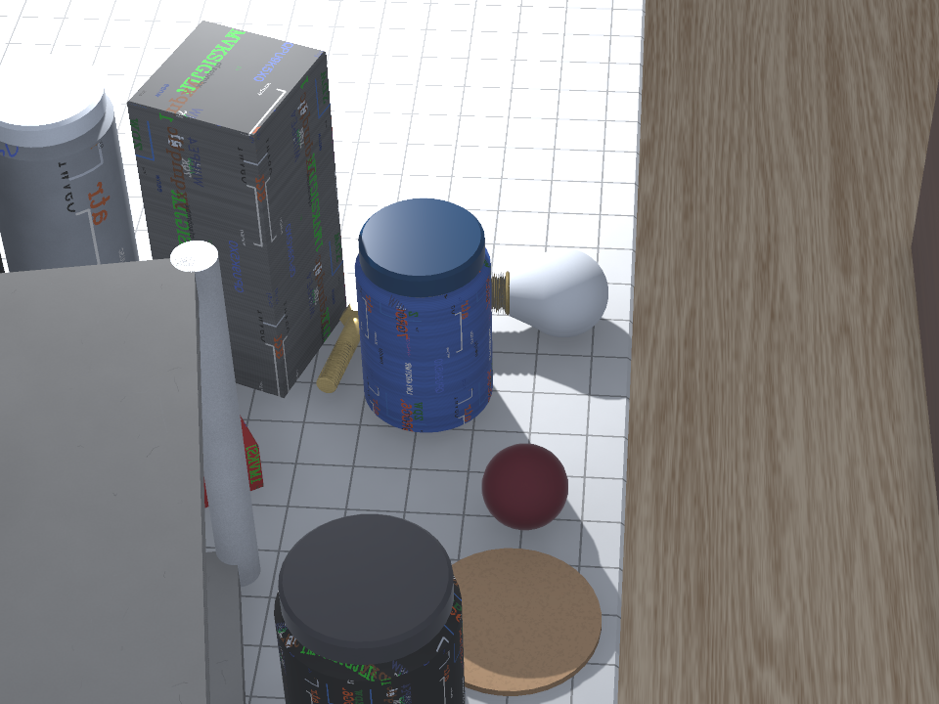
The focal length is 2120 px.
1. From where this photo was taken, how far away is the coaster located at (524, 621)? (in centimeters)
105.1 cm
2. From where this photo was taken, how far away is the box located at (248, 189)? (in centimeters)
107.3 cm
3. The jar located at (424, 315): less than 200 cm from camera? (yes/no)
yes
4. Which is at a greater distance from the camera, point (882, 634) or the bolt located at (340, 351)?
point (882, 634)
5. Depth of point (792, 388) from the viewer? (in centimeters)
212.4 cm
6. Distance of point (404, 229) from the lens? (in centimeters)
109.8 cm
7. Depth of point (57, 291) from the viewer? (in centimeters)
92.0 cm
